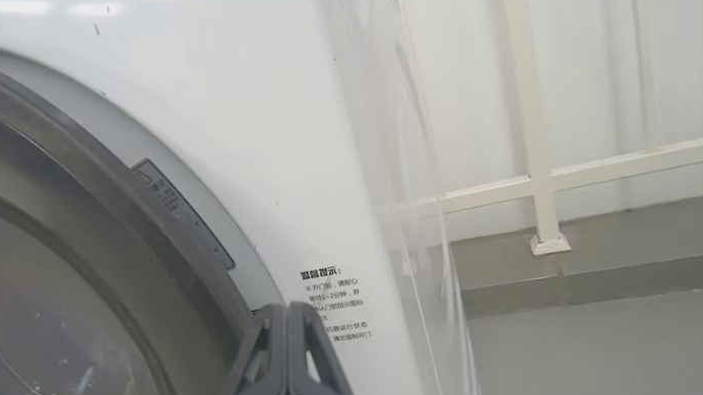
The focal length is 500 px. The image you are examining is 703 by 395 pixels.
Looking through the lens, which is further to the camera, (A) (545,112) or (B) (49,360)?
(A) (545,112)

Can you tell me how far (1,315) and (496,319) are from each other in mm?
905

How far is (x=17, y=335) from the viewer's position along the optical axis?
0.355 m

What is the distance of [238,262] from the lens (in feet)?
0.819

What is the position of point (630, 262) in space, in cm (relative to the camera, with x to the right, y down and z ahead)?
(50.3, 12.2, 99.1)

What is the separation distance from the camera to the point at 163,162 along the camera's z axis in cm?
24.4

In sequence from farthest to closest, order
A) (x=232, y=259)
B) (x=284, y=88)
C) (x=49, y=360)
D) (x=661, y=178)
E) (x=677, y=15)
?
(x=661, y=178), (x=677, y=15), (x=49, y=360), (x=232, y=259), (x=284, y=88)

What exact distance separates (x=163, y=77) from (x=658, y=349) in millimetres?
901

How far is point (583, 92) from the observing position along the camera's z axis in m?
1.019

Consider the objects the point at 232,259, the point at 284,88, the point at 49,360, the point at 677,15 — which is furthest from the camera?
the point at 677,15

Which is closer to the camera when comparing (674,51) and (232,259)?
(232,259)

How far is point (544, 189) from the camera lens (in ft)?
3.437

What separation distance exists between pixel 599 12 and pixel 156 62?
945mm

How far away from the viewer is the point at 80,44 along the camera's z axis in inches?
8.72

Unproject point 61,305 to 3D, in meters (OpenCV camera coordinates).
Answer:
(-0.209, 0.077, 0.326)

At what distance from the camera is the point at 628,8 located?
0.962 metres

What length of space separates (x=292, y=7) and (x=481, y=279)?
0.906 meters

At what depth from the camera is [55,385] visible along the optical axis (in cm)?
36.7

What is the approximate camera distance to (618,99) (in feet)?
3.330

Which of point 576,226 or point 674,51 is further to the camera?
point 576,226

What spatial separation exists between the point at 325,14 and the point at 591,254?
97.5 cm

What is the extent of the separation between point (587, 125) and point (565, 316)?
36.5cm

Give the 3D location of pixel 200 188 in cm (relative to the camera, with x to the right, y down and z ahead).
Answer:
(-7.6, -0.5, 24.3)
